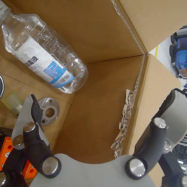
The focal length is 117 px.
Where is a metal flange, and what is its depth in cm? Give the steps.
Location: (48, 110)
Endpoints: (47, 97), (52, 123)
Size in pixels = √((52 - 47)² + (123 - 97)²) = 26 px
Real size ≈ 5.3 cm
Depth = focal length · real size / size in pixels = 117 · 5.3 / 26 = 23.9 cm
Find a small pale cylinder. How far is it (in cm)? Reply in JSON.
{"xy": [13, 100], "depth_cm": 19.4}
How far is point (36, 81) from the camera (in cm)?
23.3
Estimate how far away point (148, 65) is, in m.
0.194
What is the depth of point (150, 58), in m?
0.197
